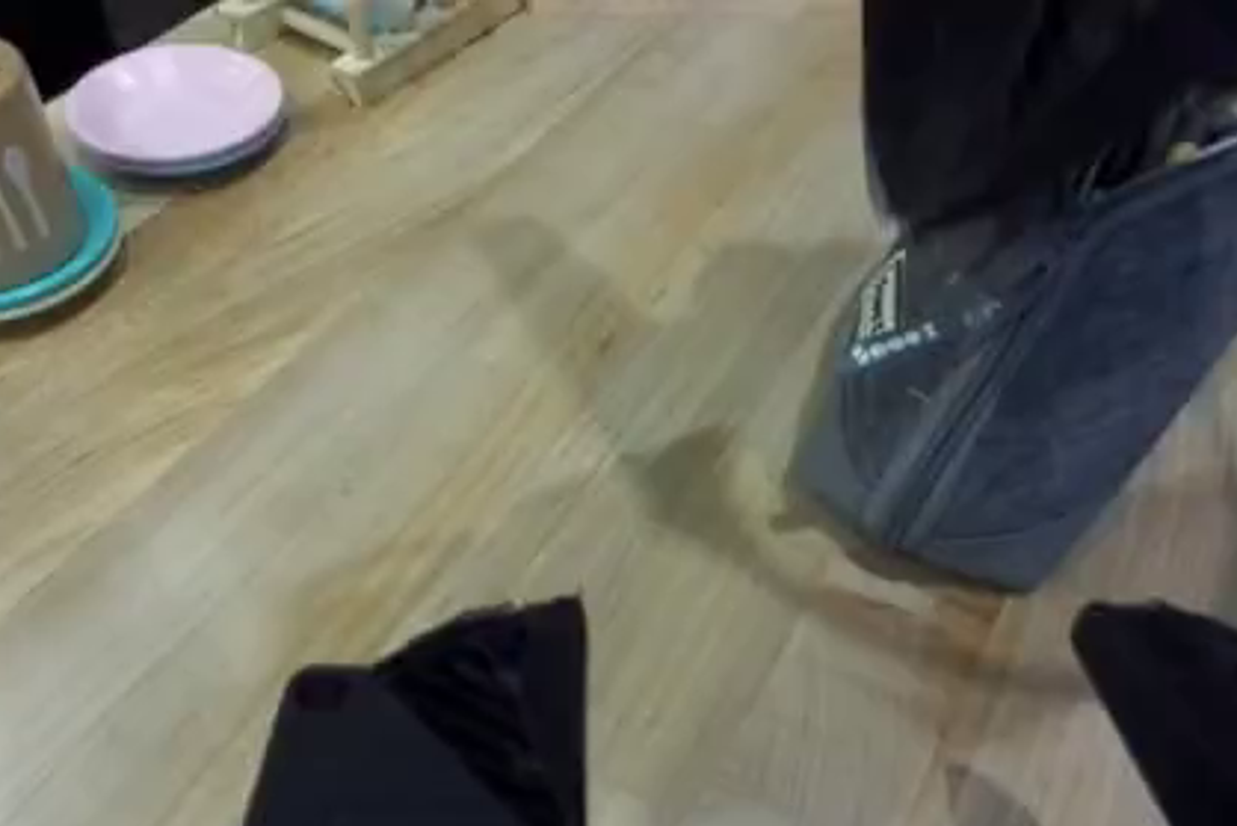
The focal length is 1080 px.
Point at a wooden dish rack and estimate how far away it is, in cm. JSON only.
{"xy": [383, 57], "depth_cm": 43.1}
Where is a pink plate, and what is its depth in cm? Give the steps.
Pixel: (179, 102)
Edge pixels: (69, 103), (282, 103)
Apparent size = 282 - 69 = 213 px
Actual size ≈ 7.9 cm
Depth = focal length * actual size / apparent size = 1080 * 7.9 / 213 = 40.1 cm
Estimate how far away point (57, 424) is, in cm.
32.7
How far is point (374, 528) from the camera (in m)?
0.31
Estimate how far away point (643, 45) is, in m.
0.47
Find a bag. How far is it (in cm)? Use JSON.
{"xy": [1043, 324], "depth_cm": 26.4}
